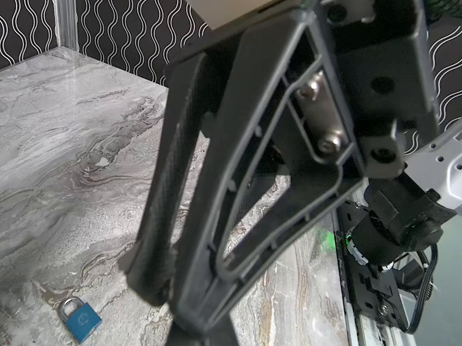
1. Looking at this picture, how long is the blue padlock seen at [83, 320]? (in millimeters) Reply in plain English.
Around 44 mm, longest side.
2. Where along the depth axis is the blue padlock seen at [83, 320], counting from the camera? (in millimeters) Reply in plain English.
The camera is 266 mm from the blue padlock seen at [83, 320].
